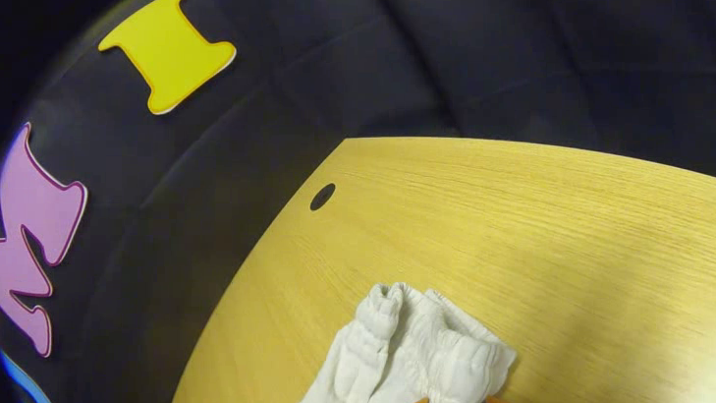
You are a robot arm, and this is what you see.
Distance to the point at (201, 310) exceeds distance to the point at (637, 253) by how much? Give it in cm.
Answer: around 42.7 cm
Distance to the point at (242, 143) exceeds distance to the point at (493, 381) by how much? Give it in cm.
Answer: around 38.6 cm
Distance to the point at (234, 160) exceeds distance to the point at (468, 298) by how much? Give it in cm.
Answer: around 32.2 cm
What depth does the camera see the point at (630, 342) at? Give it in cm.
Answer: around 9.0 cm
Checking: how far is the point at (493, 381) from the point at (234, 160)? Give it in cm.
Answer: around 50.5 cm
